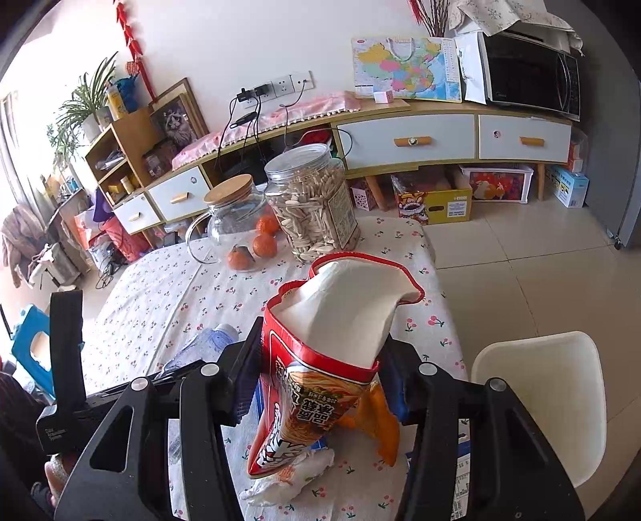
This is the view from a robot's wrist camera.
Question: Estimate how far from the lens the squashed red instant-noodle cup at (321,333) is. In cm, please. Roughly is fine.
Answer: 8 cm

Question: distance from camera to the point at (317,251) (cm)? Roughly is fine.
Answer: 34 cm

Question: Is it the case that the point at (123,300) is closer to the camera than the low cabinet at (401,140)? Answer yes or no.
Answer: Yes

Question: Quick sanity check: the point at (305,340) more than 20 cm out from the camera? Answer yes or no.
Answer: No

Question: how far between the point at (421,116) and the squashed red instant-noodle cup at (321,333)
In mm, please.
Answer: 806 mm

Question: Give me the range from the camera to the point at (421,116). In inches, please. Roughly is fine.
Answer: 25 in

